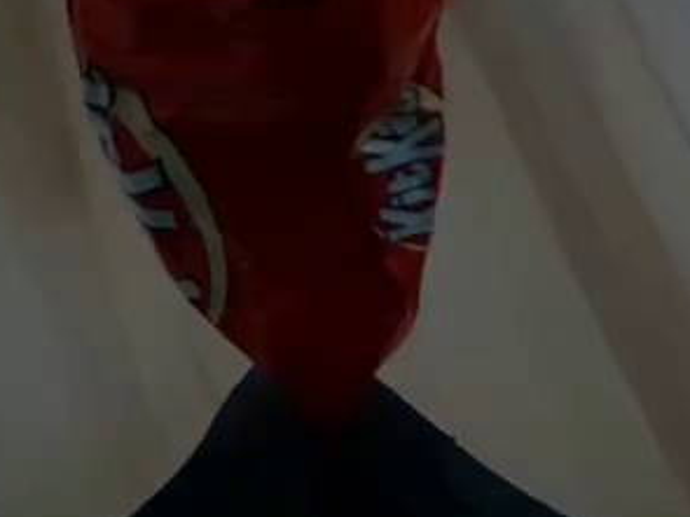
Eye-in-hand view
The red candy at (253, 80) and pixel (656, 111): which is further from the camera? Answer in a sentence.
Pixel (656, 111), it's more distant.
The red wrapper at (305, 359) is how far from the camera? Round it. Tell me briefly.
Around 8 centimetres.
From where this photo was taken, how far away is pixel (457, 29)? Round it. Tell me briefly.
Approximately 22 centimetres.
